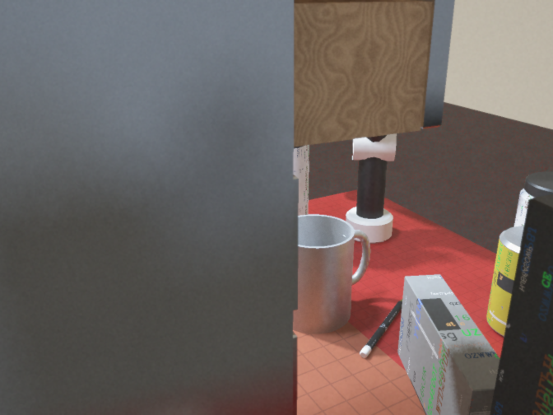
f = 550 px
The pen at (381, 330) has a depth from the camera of 59.8 cm.
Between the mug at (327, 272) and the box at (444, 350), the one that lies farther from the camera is the mug.
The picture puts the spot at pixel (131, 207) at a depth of 21.9 cm.
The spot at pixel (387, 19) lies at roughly 25.7 cm from the camera.
